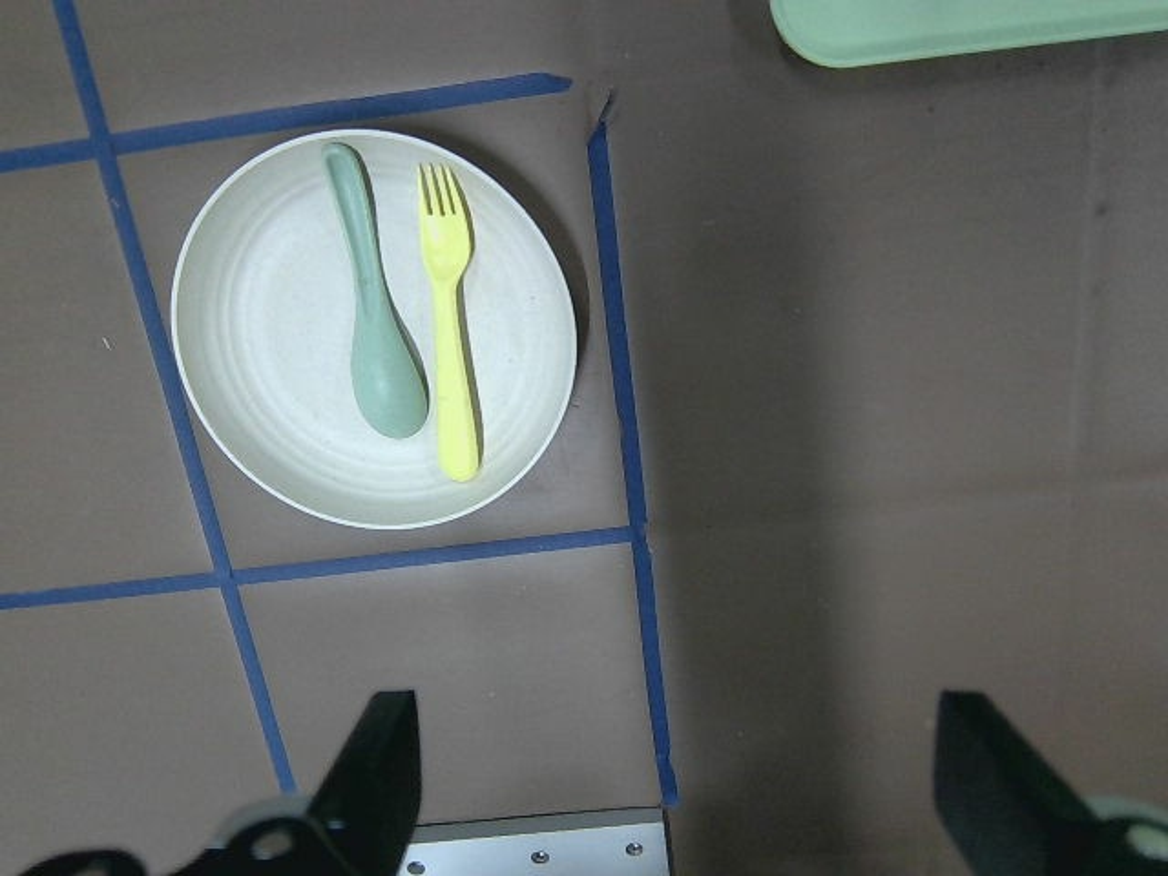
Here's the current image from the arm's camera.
Q1. For moving the fork at (444,223) to the grey-green spoon at (387,375), state the direction in the image: up or down.
A1. Down.

Q2. Looking at the picture, would you say the plate at (265,300) is left or right of the fork at (444,223)?
A2. Left.

Q3. Quick one: the plate at (265,300) narrower than 9 cm? Reply YES or NO.
A3. NO.

